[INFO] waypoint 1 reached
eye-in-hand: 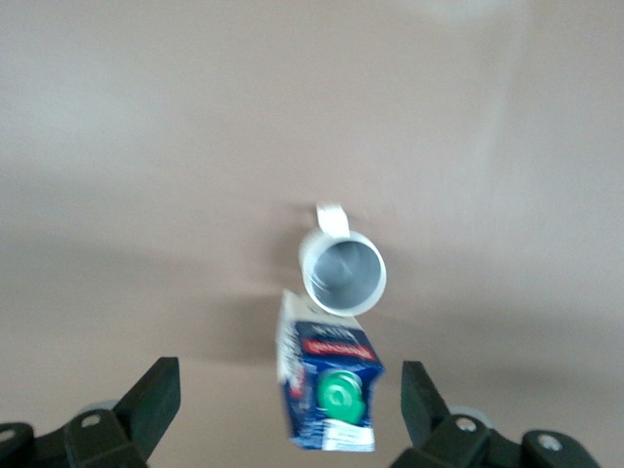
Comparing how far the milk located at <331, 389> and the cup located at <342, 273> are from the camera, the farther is the cup.
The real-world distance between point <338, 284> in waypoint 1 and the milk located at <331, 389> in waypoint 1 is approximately 19.1 cm.
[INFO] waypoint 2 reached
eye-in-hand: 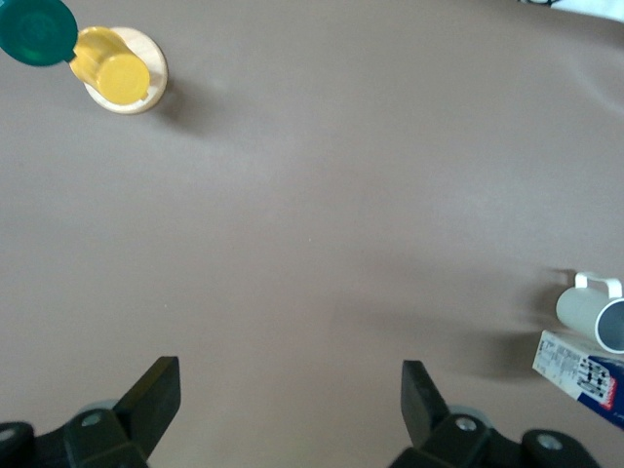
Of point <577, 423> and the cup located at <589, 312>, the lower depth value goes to the cup located at <589, 312>.
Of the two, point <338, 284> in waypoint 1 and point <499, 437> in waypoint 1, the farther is point <338, 284> in waypoint 1.
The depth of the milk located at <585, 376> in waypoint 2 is 54.7 cm.
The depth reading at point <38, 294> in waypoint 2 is 63.7 cm.
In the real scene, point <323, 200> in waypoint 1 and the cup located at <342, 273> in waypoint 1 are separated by 9.5 cm, point to point.
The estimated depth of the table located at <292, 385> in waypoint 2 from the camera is 65.8 cm.
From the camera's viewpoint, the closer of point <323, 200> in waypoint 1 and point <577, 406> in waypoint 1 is point <323, 200> in waypoint 1.
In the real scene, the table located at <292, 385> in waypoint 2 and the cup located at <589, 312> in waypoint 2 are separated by 48.8 cm, point to point.
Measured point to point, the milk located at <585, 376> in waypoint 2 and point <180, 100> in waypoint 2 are 74.6 cm apart.
